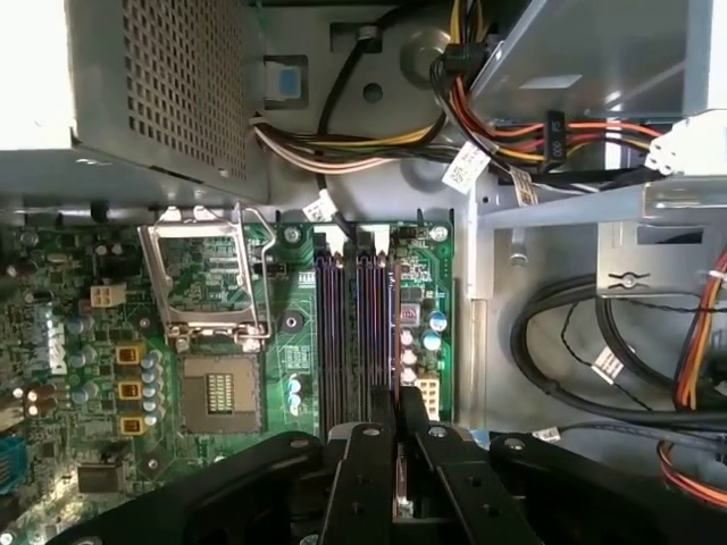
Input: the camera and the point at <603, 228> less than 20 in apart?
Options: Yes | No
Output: Yes
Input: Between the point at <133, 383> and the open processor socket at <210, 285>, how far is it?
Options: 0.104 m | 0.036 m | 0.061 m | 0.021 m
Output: 0.061 m
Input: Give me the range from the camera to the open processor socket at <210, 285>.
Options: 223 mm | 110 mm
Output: 223 mm
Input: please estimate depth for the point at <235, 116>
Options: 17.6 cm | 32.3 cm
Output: 17.6 cm
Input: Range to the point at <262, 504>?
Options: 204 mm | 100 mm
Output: 100 mm
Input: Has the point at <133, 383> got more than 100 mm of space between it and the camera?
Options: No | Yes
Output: Yes
